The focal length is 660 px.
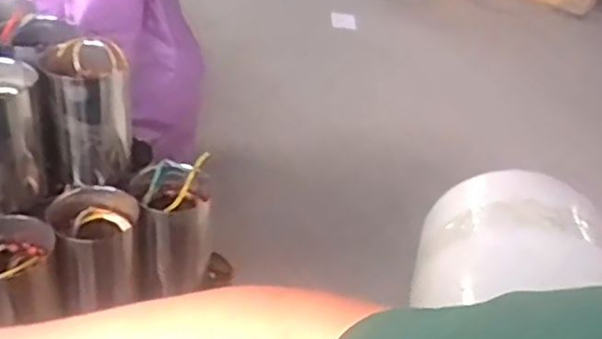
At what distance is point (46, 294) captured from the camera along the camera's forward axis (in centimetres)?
63.8

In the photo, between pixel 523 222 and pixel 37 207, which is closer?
pixel 37 207

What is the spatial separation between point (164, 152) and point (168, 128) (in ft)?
0.149

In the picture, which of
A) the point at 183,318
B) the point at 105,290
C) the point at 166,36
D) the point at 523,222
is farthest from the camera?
the point at 166,36

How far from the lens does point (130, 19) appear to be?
42.51 inches

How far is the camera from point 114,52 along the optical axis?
2.264 feet

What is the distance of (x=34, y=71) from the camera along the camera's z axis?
2.138 ft

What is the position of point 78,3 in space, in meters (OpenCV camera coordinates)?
(-0.348, -0.260, 1.018)

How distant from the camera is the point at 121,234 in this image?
691 millimetres

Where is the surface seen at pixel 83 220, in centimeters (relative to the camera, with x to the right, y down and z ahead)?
(-23.3, 5.4, 69.9)

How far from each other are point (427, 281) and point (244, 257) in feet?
4.160

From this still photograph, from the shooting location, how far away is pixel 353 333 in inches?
14.23

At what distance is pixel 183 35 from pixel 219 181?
111.9 centimetres

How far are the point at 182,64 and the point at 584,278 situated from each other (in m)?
0.763

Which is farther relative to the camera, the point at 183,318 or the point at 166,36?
the point at 166,36

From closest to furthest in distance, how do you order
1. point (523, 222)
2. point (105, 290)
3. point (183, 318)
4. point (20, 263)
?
point (183, 318) → point (20, 263) → point (105, 290) → point (523, 222)

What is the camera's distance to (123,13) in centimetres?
104.1

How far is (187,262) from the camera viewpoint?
2.502 feet

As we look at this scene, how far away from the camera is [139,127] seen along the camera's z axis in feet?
3.883

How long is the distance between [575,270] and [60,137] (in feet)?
2.614

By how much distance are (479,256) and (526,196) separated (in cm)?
12.5

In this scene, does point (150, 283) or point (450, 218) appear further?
point (450, 218)

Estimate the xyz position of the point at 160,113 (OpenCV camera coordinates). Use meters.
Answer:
(-0.257, -0.103, 1.197)
